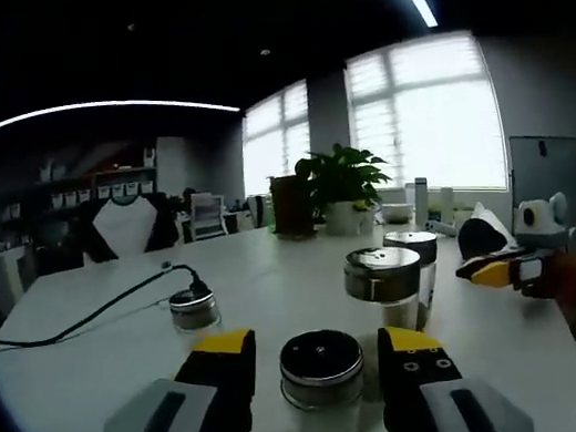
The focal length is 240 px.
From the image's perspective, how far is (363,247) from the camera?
0.676 m

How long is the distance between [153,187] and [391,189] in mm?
4534

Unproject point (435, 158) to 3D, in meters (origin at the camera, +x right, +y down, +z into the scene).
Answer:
(1.479, -0.607, 1.972)

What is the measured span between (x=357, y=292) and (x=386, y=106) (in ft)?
8.958

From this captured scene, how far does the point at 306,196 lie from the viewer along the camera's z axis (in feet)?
3.195

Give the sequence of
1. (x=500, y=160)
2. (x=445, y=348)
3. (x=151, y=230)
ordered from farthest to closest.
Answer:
(x=500, y=160), (x=151, y=230), (x=445, y=348)

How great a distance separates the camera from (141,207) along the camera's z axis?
3.036 ft

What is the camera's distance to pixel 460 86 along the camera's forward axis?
160.5 centimetres

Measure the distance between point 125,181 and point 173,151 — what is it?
131.6 centimetres

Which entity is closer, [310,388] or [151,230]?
[310,388]

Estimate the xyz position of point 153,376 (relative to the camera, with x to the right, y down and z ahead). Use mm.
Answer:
(-154, 167, 176)

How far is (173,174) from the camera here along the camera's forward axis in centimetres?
472.2

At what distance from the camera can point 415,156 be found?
2.134m

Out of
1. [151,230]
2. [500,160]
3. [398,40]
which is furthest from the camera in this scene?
[398,40]

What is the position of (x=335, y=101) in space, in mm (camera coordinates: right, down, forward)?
(575, -1512, 2749)

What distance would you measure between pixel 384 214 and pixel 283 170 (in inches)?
107.25

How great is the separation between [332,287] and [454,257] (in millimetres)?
334

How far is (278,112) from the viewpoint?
3641 mm

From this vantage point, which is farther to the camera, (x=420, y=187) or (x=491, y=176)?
(x=491, y=176)

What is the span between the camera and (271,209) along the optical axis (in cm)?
110.1

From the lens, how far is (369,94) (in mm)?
2423

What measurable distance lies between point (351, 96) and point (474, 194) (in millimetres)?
1873

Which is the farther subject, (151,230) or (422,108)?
(422,108)
